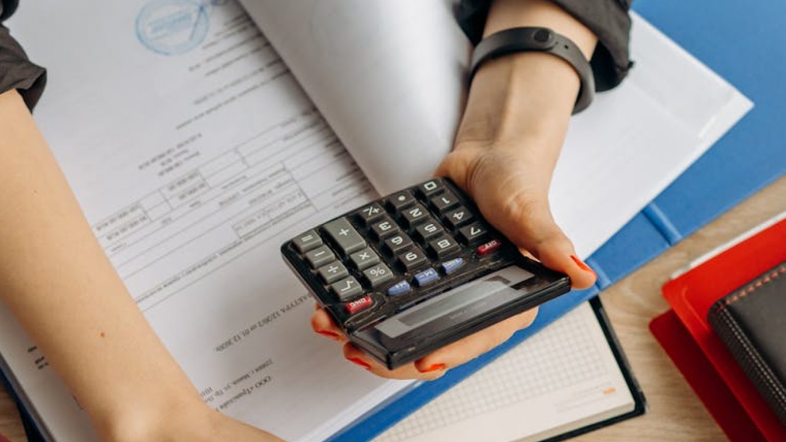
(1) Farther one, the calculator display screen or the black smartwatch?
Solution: The black smartwatch.
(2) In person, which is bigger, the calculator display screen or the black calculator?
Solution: The black calculator.
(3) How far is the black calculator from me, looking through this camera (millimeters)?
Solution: 601 mm.
